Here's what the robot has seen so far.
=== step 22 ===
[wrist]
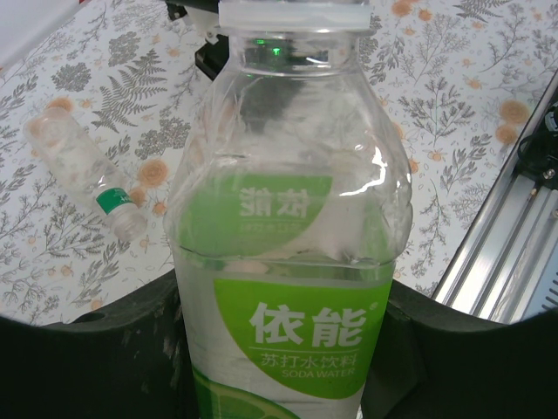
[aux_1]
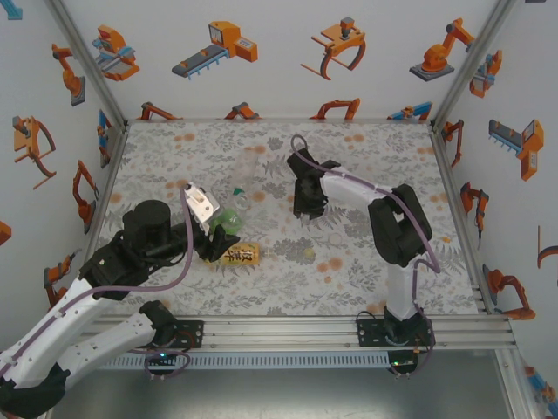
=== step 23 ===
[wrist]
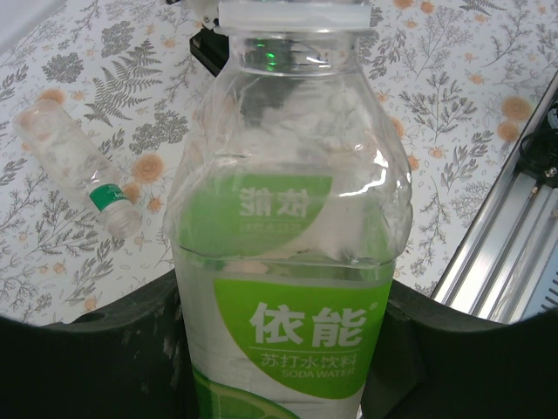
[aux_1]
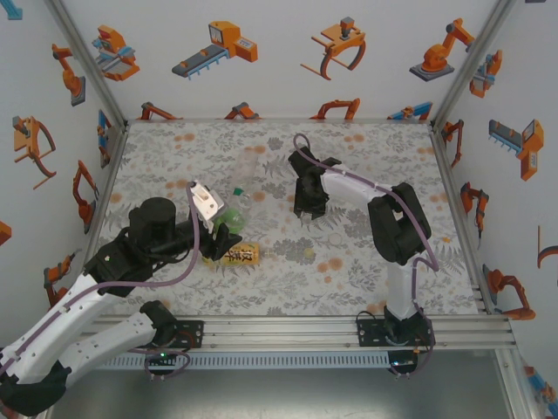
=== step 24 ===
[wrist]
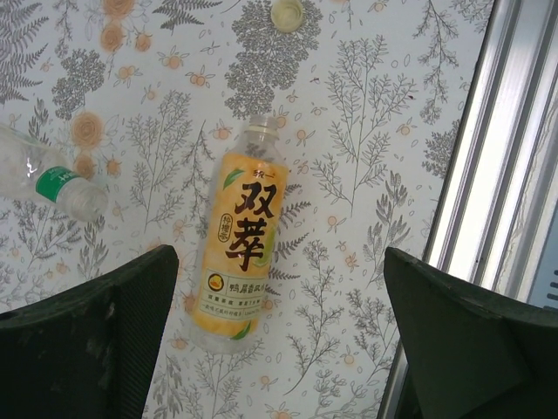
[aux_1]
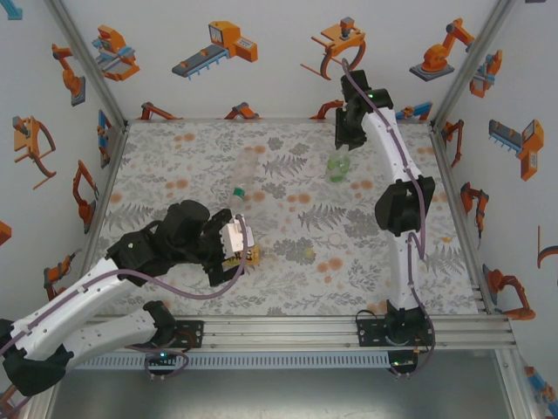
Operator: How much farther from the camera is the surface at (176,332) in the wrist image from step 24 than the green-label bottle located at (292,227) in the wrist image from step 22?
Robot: 29.1 centimetres.
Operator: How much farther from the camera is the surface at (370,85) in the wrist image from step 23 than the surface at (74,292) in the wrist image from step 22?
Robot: 7.2 centimetres.
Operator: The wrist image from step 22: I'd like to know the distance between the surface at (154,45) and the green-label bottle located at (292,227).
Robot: 57.4 centimetres.
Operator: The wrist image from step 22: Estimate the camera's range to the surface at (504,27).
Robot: 52.7 centimetres.
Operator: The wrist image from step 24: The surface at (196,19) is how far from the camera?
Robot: 35.3 centimetres.
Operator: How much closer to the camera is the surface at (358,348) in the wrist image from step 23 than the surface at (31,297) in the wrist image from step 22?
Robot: 32.5 centimetres.
